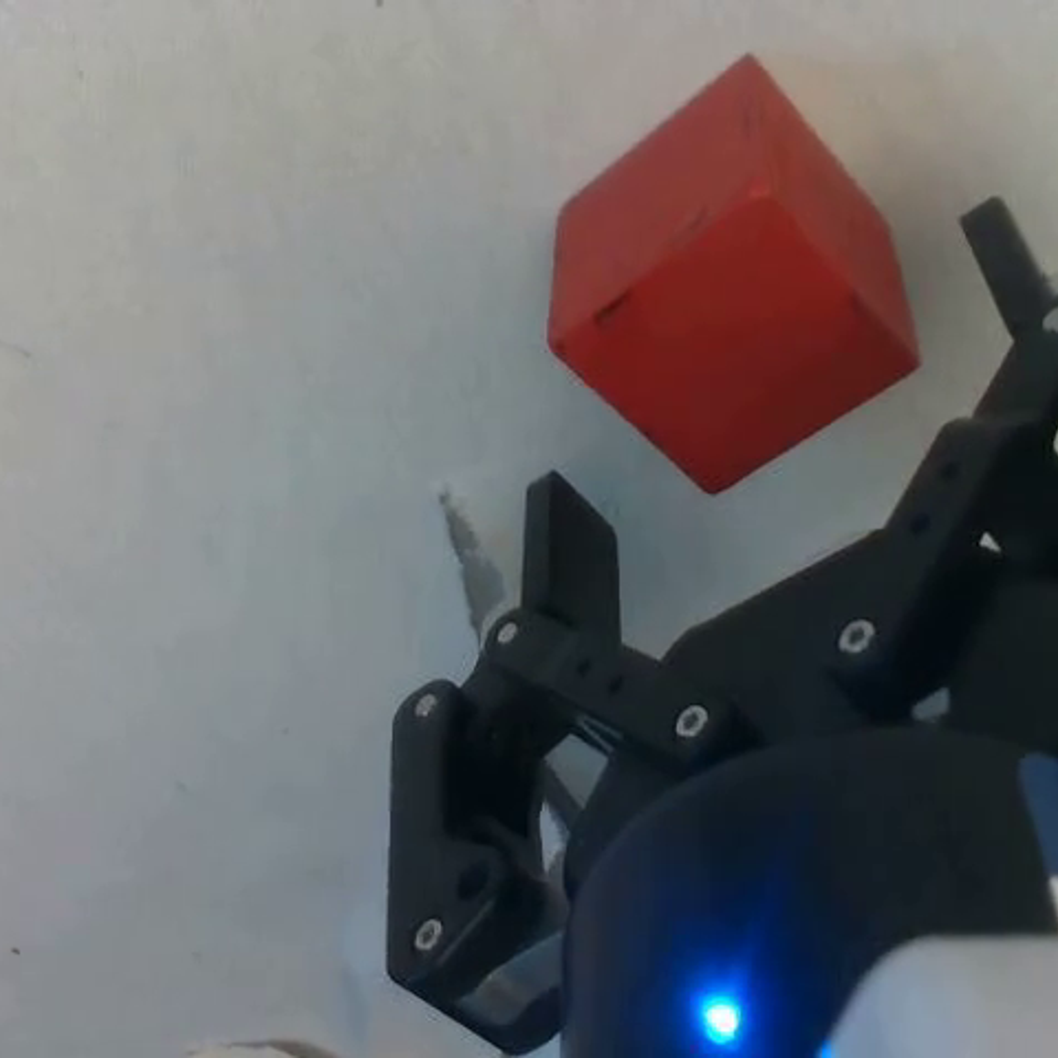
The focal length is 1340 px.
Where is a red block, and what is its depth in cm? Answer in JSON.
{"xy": [732, 270], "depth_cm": 22.8}
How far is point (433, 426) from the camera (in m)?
0.316
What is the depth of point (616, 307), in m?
0.234
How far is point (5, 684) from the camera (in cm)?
38.5
